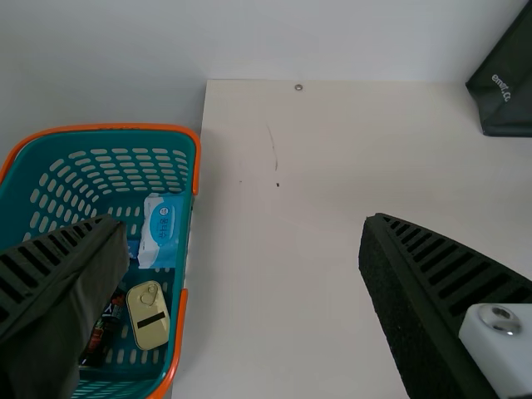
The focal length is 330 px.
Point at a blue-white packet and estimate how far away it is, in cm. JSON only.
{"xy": [163, 209], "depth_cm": 57.8}
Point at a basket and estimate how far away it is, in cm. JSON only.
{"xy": [67, 174], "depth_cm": 53.6}
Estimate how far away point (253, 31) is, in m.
0.52
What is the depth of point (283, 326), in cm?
41.2
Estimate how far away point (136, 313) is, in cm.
50.0
